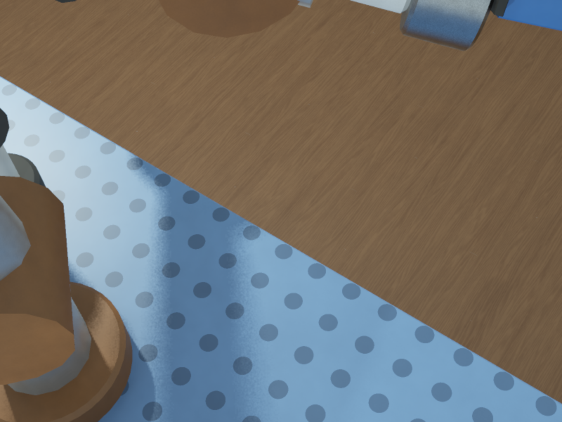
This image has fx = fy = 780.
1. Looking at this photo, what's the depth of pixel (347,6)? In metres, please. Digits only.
2.092
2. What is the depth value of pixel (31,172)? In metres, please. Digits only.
0.746
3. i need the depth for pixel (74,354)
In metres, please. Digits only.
0.608
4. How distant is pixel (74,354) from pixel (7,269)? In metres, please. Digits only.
0.136
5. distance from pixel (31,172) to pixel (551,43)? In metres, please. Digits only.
1.587
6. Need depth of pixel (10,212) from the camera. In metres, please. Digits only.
0.507
